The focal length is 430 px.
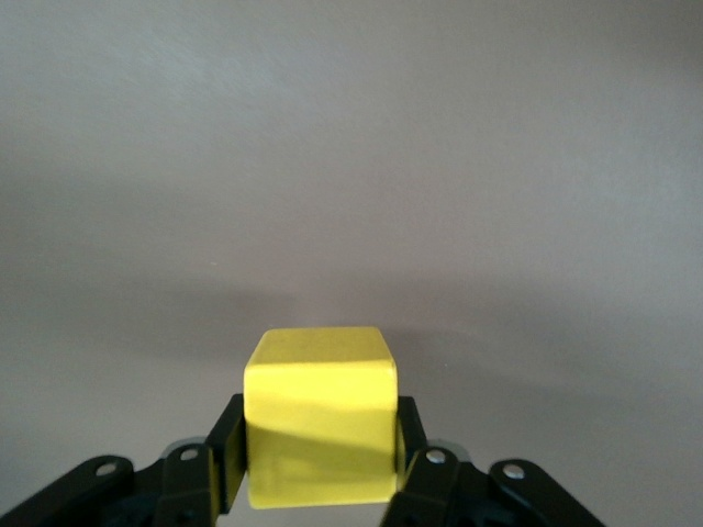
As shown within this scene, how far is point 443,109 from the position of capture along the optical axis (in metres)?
0.24

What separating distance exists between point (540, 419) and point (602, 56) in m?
0.22

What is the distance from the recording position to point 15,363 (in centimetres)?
27.8

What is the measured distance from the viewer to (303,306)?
0.864 ft

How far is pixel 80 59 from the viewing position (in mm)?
241

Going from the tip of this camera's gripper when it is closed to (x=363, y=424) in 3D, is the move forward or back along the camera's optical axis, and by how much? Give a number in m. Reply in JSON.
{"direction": "back", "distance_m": 0.025}

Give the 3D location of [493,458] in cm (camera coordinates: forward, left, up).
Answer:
(27.8, -9.2, -12.7)

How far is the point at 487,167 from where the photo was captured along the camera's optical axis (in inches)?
9.60

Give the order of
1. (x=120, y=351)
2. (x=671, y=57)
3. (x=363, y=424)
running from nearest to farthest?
1. (x=363, y=424)
2. (x=671, y=57)
3. (x=120, y=351)

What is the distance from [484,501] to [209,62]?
24.8 centimetres

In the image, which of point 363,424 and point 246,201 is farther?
point 246,201

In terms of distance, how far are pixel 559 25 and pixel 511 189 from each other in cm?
9.0

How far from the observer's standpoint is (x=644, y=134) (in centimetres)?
23.7

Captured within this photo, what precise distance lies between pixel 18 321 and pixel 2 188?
85 millimetres

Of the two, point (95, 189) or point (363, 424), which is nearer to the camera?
point (363, 424)

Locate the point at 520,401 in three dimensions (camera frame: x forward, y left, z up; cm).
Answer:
(27.0, -10.6, -8.7)

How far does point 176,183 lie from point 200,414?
0.15 m

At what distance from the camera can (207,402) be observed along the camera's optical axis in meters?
0.28

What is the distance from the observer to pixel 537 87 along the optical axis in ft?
0.77

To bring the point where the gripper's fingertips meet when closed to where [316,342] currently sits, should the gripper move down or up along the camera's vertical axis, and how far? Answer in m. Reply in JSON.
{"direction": "up", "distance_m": 0.030}

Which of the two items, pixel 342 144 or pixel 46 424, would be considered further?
pixel 46 424

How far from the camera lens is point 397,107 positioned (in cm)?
23.9

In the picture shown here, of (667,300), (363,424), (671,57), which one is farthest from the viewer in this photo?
(667,300)

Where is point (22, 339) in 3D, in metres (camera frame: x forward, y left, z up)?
(0.275, 0.217, -0.049)

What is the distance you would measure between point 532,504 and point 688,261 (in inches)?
8.96

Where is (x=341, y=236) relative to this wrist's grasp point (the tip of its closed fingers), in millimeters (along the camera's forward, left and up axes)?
(91, -3, 77)

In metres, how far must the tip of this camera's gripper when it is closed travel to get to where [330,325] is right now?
0.10
